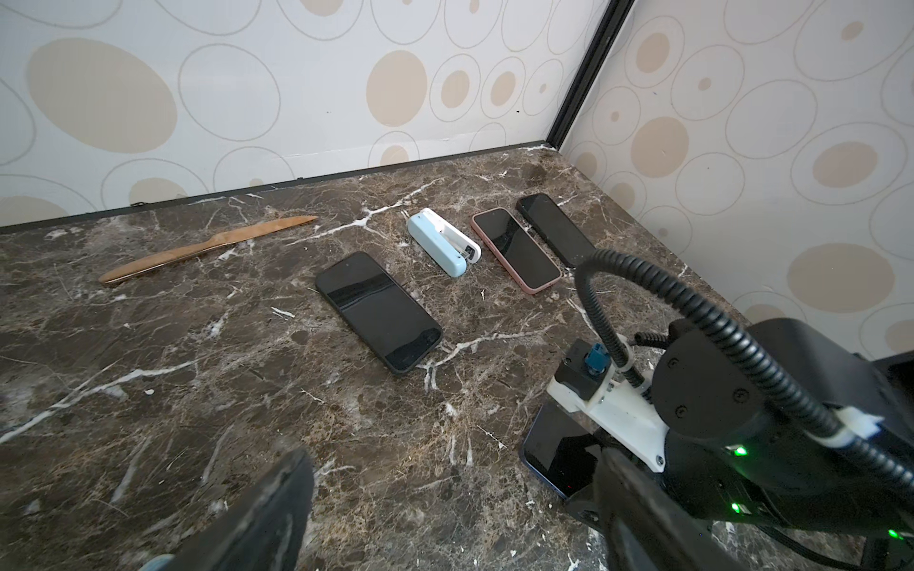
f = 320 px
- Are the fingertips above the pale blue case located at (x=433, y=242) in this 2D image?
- Nope.
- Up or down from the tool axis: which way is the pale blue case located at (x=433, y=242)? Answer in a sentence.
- Move the gripper down.
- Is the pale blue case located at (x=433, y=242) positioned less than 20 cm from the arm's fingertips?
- Nope.
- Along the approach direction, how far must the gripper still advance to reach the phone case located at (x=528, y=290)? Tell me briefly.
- Still 32.8 cm.
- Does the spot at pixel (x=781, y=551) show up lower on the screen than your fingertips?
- Yep.
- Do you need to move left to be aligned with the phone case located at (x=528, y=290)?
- Nope.
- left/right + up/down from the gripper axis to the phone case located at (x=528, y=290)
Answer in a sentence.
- You'd move 10.9 cm right and 11.6 cm down.
